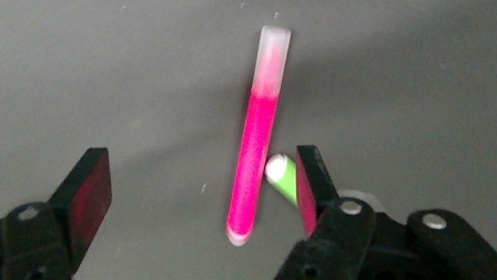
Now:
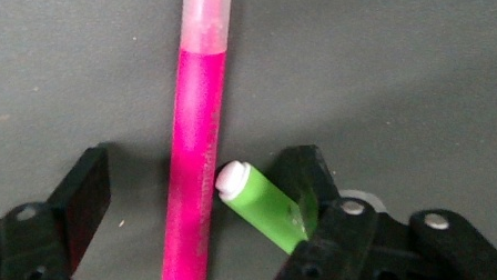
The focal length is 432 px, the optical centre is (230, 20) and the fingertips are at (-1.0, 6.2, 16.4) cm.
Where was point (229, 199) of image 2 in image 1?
[272, 182]
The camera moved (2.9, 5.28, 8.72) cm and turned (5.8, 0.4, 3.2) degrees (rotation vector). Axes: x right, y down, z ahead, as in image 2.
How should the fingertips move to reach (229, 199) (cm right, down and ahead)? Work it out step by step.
Same point in image 1: (272, 182)
Lens distortion: small
Without the rotation = (272, 182) rotated by (-5.8, -0.4, -3.2) degrees = (281, 231)
Shift in x = 281 - 229 = 52 px
Pixels from centre = 281 - 230 = 51 px
Depth = (focal length × move right - pixels from centre × move ahead) / shift = (432 × 2.9 - 51 × 8.72) / 52 = (1252.8 - 444.72) / 52 = 808.08 / 52 = 15.5 cm
Right of the camera = (x - centre x) × depth / focal length = (229 - 230) × 15.5 / 432 = 0.0 cm
Down from the camera = (y - centre y) × depth / focal length = (199 - 20) × 15.5 / 432 = 6.4 cm
From the fingertips = (right, down, depth) - fingertips = (0.0, 6.4, 15.5) - (-1.0, 6.2, 16.4) = (1.0, 0.2, -0.9) cm
If I closed now, would that point be between the fingertips? yes
